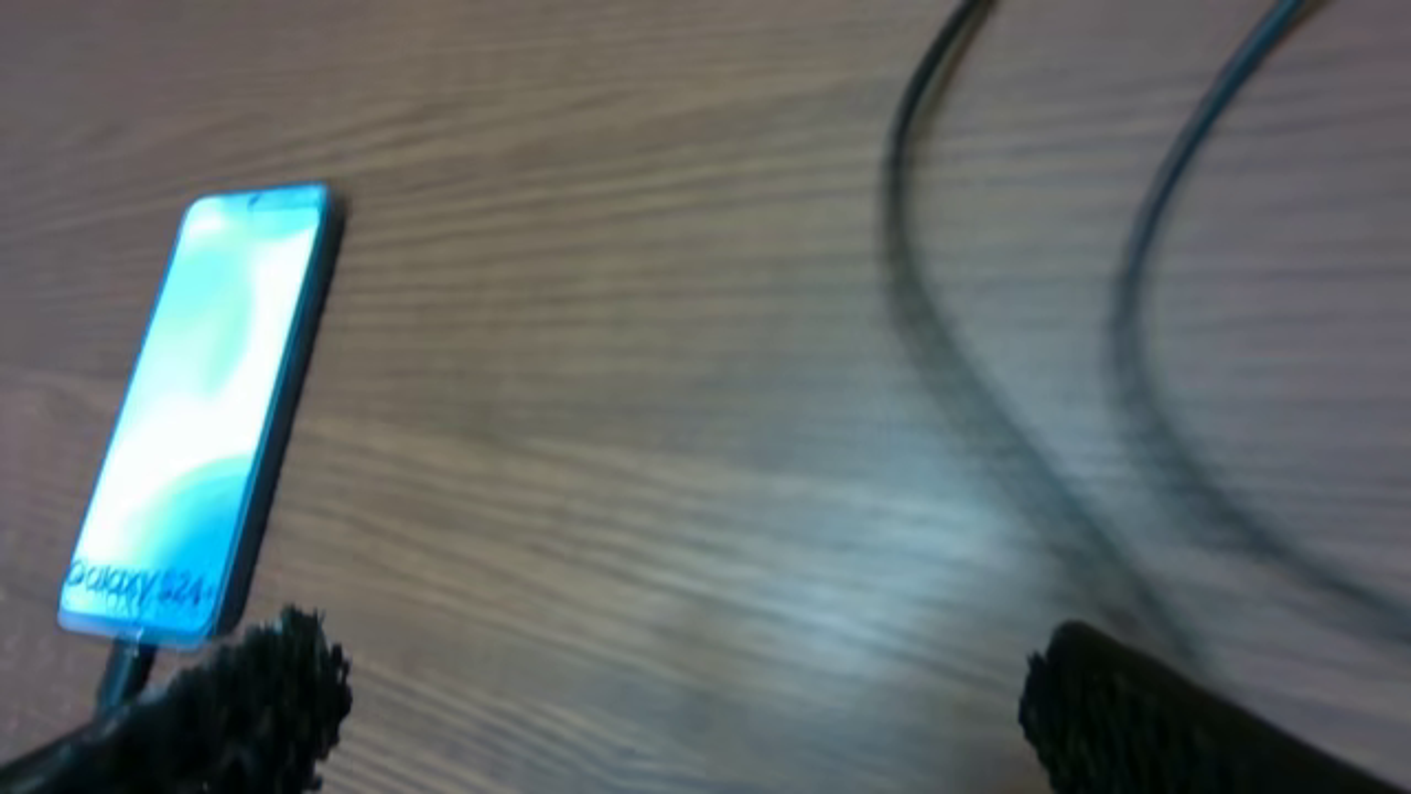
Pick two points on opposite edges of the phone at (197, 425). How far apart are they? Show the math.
True size ≈ 16.0 cm
Endpoints: (140, 641), (260, 191)
Size in pixels = √((260 − 140)² + (641 − 191)²) = 466 px
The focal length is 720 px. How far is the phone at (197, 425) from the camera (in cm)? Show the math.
Depth = focal length × true size ÷ size in pixels = 720 × 16.0 ÷ 466 = 24.7 cm
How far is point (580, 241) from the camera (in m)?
0.224
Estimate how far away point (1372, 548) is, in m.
0.141
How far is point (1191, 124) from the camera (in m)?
0.175
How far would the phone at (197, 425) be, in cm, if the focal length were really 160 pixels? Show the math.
Depth = focal length × true size ÷ size in pixels = 160 × 16.0 ÷ 466 = 5.5 cm
